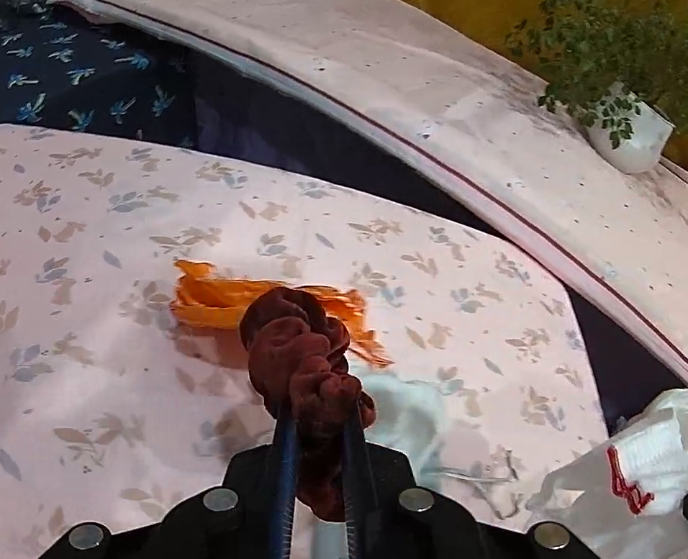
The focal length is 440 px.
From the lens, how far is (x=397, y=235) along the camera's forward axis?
0.39 m

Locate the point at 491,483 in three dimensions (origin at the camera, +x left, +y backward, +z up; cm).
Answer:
(-9.9, -25.7, -13.2)

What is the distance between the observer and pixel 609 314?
0.42 m

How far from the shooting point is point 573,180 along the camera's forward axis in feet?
1.80

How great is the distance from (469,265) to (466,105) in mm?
306

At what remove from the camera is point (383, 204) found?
41.6cm

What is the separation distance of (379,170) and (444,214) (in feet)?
0.32

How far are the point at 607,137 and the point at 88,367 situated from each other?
2.672 ft

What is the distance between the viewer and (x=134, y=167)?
35.3 centimetres

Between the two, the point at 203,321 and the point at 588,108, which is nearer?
the point at 203,321

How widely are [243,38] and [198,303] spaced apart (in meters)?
0.43

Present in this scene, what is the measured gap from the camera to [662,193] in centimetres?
72.1

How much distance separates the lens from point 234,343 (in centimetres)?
27.0

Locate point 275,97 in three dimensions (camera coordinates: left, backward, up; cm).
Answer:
(10.5, -65.7, 29.0)

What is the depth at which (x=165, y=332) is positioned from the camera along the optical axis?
0.26m

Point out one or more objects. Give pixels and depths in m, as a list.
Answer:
- scrunchie (302, 365): 0.132 m

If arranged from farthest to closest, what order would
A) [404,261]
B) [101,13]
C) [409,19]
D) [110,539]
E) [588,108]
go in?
[409,19] → [588,108] → [101,13] → [404,261] → [110,539]

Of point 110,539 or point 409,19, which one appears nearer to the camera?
point 110,539
